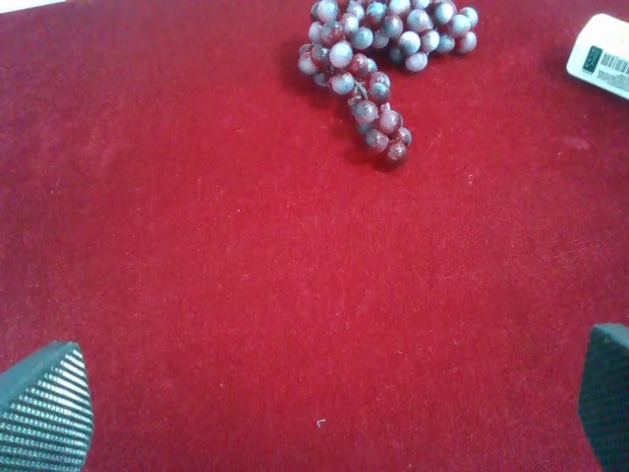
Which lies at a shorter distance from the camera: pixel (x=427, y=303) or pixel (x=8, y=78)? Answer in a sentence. Checking pixel (x=427, y=303) against pixel (x=8, y=78), the one with less depth is pixel (x=427, y=303).
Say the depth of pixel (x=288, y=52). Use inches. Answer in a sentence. Seen from the camera, pixel (x=288, y=52) lies at a depth of 21.6 in.
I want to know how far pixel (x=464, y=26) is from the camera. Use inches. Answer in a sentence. In camera coordinates, pixel (x=464, y=26) has a depth of 20.5 in.
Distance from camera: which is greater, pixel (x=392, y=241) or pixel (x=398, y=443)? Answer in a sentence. Of pixel (x=392, y=241) and pixel (x=398, y=443), the one farther from the camera is pixel (x=392, y=241).
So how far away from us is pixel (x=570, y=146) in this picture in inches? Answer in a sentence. Along the camera's viewing axis, pixel (x=570, y=146) is 18.9 in out.
